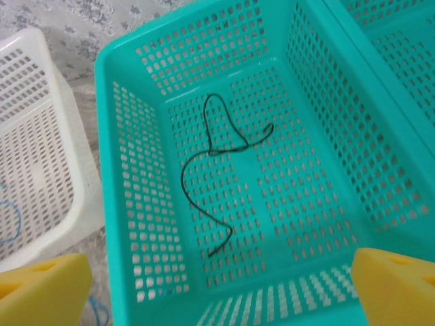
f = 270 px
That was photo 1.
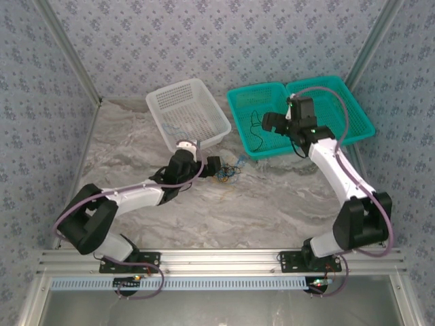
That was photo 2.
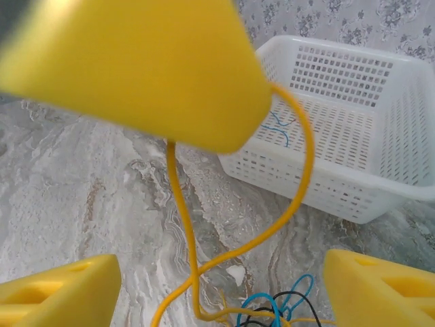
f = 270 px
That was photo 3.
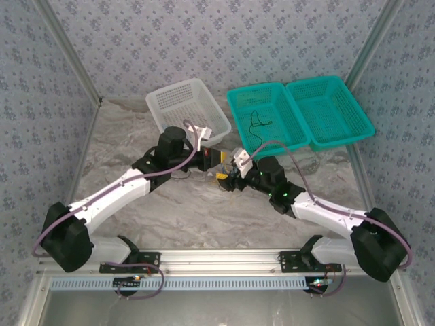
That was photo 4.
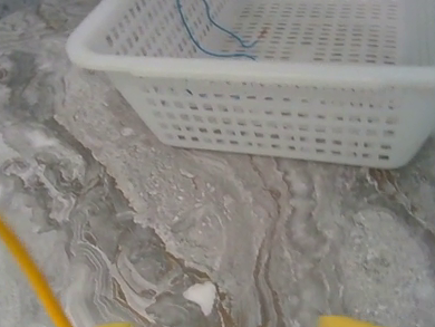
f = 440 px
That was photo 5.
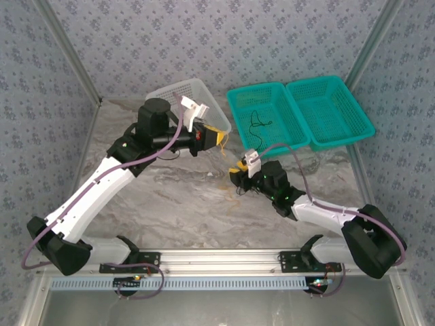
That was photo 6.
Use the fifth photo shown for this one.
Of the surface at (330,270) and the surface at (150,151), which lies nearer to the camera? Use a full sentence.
Of the surface at (330,270) and the surface at (150,151), nearest the camera position is the surface at (330,270).
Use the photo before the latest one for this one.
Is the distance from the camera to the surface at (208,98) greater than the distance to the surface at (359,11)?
No.
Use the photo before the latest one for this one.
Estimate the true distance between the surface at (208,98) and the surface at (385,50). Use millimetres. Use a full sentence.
The straight-line distance between the surface at (208,98) and the surface at (385,50) is 219 mm.
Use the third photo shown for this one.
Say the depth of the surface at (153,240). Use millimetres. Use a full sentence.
The picture puts the surface at (153,240) at a depth of 300 mm.
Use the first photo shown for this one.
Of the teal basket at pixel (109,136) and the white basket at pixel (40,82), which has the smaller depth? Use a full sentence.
Of the teal basket at pixel (109,136) and the white basket at pixel (40,82), the one in front from the camera's view is the teal basket.
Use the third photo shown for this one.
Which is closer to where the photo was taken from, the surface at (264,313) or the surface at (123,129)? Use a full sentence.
Of the surface at (264,313) and the surface at (123,129), the camera is closer to the surface at (264,313).
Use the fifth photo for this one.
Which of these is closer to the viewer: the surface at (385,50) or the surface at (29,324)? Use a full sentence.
Comparing the surface at (385,50) and the surface at (29,324), the smaller distance from the camera belongs to the surface at (29,324).
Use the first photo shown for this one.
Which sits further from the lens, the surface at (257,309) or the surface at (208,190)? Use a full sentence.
Out of the surface at (208,190) and the surface at (257,309), the one further from the camera is the surface at (208,190).
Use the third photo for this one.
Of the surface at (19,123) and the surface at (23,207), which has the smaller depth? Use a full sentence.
Looking at the surface at (19,123) and the surface at (23,207), the camera sits closer to the surface at (23,207).
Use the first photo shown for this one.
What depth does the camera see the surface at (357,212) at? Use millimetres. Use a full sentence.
The surface at (357,212) lies at roughly 275 mm from the camera.
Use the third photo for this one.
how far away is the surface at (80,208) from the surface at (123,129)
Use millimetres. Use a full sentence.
A straight line from the surface at (123,129) to the surface at (80,208) would be 168 mm long.
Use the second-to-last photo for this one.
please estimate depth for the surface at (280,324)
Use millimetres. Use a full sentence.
Along the camera's viewing axis, the surface at (280,324) is 239 mm out.
